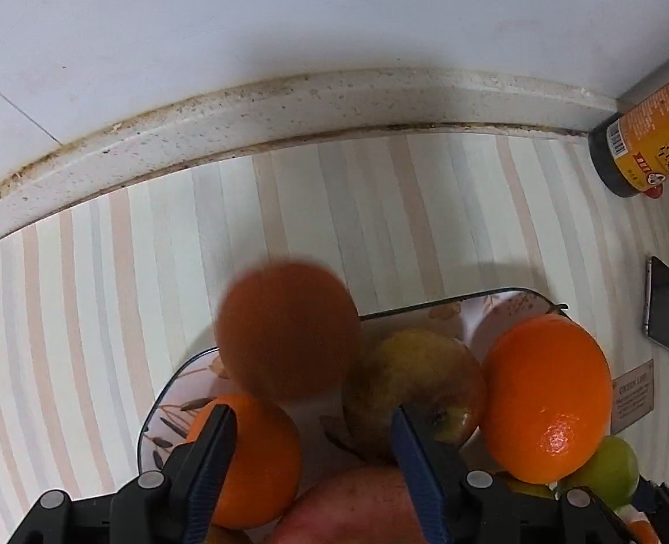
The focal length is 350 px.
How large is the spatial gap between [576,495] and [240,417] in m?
0.119

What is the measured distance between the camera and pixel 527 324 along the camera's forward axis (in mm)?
154

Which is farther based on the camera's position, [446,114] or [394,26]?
[446,114]

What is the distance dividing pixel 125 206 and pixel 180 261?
0.184 ft

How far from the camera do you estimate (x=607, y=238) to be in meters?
0.226

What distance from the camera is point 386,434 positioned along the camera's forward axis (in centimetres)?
13.0

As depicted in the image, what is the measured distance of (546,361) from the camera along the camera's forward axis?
13.3cm

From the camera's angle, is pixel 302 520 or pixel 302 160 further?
pixel 302 160

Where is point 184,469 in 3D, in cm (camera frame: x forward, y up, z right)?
(7.5, -5.1, -3.9)

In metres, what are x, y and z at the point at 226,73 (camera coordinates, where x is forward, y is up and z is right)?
(0.154, 0.103, -0.052)

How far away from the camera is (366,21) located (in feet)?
0.447

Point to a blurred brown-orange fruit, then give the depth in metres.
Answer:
[290,330], 0.120 metres

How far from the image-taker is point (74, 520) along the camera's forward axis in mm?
51

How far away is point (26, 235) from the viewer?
182 millimetres

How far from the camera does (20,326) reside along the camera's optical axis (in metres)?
0.172

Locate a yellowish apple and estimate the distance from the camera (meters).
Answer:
(413, 388), 0.129 meters

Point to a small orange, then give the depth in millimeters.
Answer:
[258, 463], 119 millimeters

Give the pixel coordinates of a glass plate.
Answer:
[454, 301]

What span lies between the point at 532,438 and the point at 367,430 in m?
0.075

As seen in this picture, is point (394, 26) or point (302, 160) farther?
point (302, 160)

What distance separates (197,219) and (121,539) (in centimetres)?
17.7
